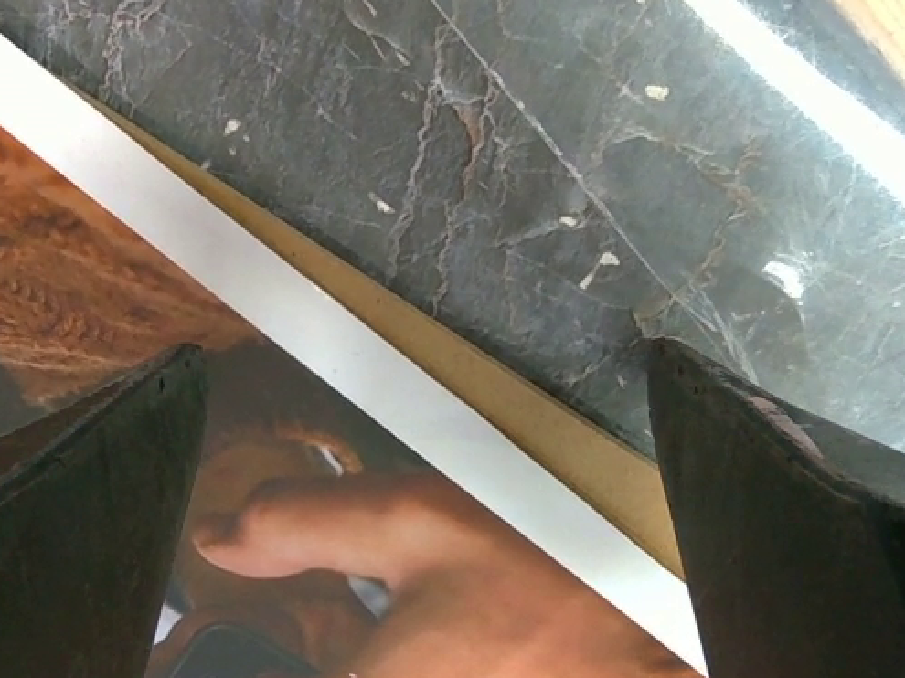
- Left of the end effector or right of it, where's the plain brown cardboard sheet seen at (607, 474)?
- I'm going with right.
